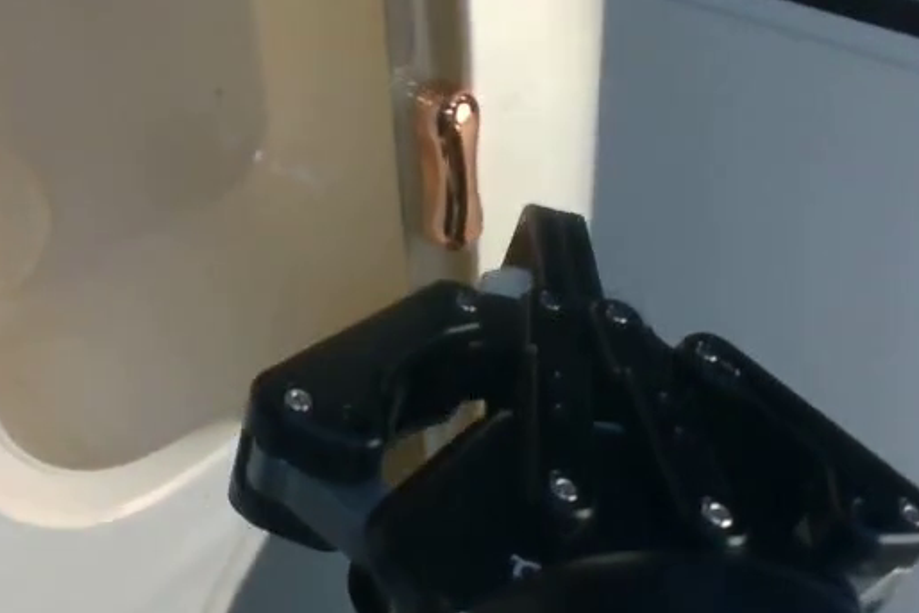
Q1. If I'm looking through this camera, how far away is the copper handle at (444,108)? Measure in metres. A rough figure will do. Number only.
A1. 0.26

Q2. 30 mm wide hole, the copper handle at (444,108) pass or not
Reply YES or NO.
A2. YES

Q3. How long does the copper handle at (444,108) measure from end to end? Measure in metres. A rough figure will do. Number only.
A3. 0.04

